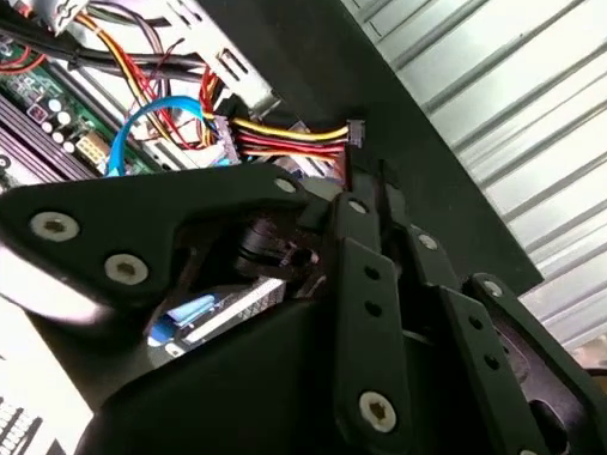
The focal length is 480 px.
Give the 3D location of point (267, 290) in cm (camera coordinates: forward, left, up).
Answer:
(23.1, 1.7, -3.0)

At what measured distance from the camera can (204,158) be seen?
356 mm

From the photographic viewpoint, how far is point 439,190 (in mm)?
180

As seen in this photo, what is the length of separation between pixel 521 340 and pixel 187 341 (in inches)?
7.30

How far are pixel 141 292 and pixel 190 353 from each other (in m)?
0.012

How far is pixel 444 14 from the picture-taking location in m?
0.305

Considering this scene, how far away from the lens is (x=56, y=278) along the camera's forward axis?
0.067 metres

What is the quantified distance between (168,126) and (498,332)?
8.69 inches

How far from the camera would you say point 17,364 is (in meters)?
0.076

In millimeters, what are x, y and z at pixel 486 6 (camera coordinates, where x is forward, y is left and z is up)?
(301, -121, 146)

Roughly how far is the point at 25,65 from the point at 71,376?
30.4cm

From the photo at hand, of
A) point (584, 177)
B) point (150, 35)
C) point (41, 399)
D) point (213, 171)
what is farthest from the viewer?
point (584, 177)

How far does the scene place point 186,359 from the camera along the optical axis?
70 millimetres

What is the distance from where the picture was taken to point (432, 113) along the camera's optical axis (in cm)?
34.2

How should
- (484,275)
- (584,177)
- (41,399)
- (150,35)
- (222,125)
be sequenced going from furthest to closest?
(584,177), (150,35), (222,125), (484,275), (41,399)

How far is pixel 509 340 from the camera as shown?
111 millimetres

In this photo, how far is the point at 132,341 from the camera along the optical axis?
0.074 metres

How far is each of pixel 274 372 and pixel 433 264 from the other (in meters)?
0.060

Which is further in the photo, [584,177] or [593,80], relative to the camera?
[584,177]

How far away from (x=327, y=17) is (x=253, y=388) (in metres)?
0.122

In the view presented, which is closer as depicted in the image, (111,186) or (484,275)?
(111,186)

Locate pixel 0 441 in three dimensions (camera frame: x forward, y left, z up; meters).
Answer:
(0.409, 0.250, -0.176)

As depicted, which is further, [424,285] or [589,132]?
[589,132]
